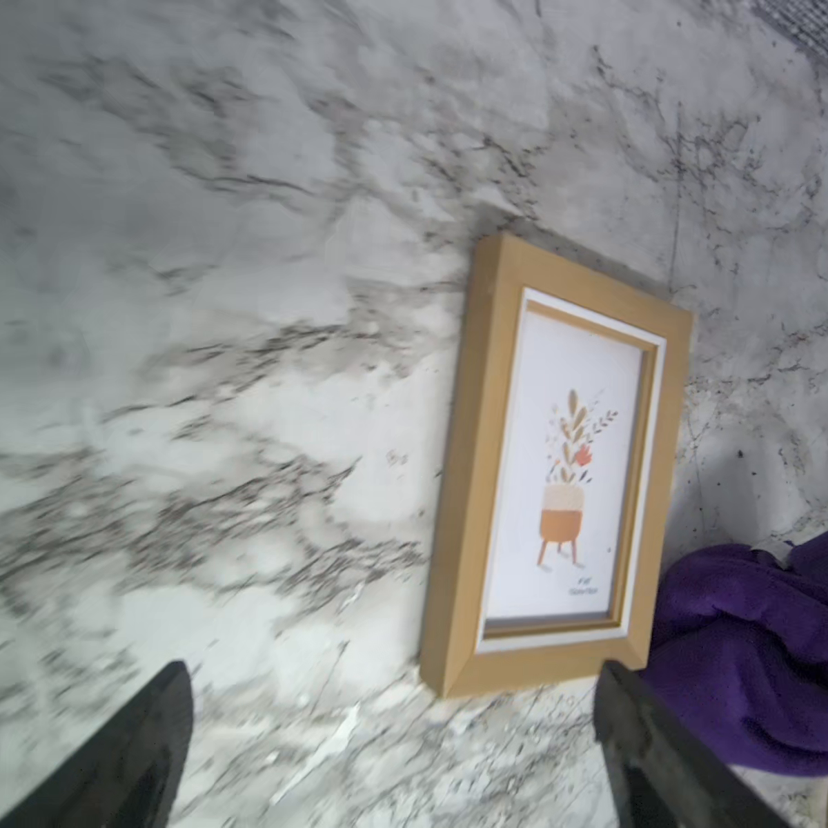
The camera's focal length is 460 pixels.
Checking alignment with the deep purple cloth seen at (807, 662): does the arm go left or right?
right
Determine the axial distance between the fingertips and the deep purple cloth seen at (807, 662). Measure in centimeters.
9.8
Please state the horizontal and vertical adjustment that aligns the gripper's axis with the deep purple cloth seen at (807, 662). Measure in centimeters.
22.3 to the right / 12.8 down
